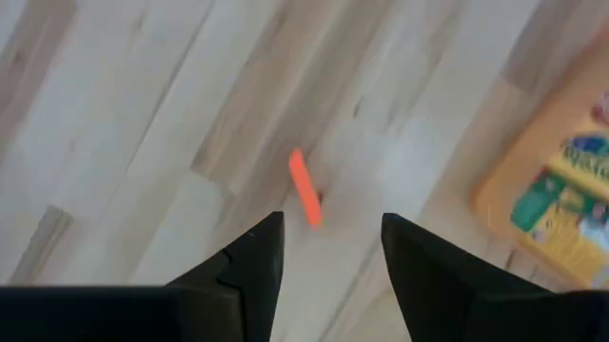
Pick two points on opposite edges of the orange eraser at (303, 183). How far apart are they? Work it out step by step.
Physical size ≈ 5.9 cm
Edge pixels: (292, 152), (318, 224)
Size in the image = √((318 - 292)² + (224 - 152)²) = 77 px
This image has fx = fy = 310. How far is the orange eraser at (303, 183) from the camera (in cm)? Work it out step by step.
Distance = focal length · physical size / size in the image = 310 · 5.9 / 77 = 23.8 cm
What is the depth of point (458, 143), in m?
0.236
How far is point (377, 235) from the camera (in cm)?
23.9
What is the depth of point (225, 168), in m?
0.240
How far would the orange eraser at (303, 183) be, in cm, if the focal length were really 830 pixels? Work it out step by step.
Distance = focal length · physical size / size in the image = 830 · 5.9 / 77 = 63.6 cm
